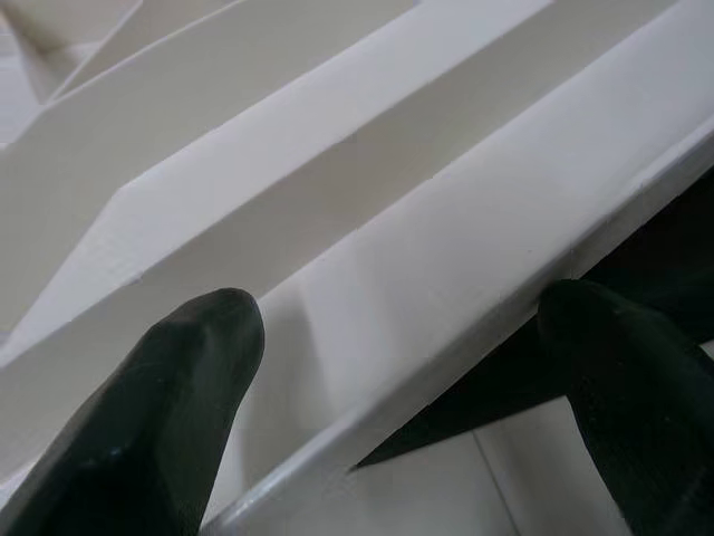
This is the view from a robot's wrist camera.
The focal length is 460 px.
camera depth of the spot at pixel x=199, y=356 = 6.8cm
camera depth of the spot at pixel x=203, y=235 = 12.1cm
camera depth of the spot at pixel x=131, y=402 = 5.7cm
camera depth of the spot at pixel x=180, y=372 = 6.3cm
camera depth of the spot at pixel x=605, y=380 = 7.6cm
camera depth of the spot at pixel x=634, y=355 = 6.8cm
